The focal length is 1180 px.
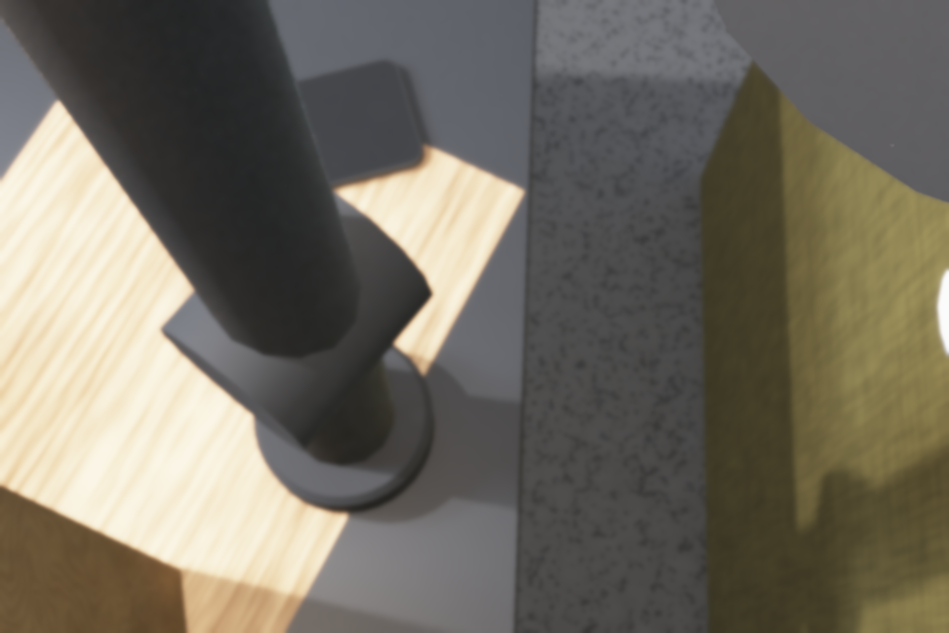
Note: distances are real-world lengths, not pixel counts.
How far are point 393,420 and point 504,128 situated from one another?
201mm

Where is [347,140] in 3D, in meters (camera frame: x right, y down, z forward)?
(-0.074, -0.103, 0.690)

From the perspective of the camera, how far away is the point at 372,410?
53.3 centimetres

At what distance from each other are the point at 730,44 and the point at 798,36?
1.416 m

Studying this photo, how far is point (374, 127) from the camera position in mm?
692

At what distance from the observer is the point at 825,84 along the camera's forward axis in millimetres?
145

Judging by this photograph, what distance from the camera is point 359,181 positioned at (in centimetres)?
68.6

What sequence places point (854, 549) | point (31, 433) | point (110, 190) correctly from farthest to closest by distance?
point (854, 549) → point (110, 190) → point (31, 433)

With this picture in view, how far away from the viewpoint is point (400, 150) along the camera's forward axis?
27.08 inches

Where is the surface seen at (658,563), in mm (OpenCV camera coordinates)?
(202, 270, 1289)

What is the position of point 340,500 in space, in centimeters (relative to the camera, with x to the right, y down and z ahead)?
(-6.8, 9.4, 59.9)

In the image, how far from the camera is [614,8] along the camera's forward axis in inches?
59.34

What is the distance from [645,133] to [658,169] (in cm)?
5.2

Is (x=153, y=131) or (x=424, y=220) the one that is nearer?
(x=153, y=131)

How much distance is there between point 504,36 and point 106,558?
1.307ft

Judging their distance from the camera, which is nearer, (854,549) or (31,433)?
(31,433)

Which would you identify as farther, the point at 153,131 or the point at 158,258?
the point at 158,258

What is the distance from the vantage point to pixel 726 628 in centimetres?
117.5

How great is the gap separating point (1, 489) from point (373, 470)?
245 mm

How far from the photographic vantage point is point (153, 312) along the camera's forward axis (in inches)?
26.17

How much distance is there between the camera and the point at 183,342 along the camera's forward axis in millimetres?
419

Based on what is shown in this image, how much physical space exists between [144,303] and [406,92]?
196 millimetres

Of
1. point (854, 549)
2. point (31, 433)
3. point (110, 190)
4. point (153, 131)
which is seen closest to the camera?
point (153, 131)
